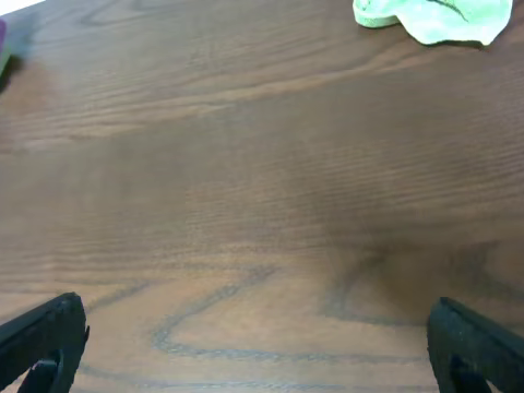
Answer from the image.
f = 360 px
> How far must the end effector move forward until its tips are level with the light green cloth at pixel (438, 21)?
Around 28.9cm
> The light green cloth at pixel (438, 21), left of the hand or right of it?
Right
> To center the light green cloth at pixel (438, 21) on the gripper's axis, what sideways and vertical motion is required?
Right by 16.9cm, up by 8.3cm
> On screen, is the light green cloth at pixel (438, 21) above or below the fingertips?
Above
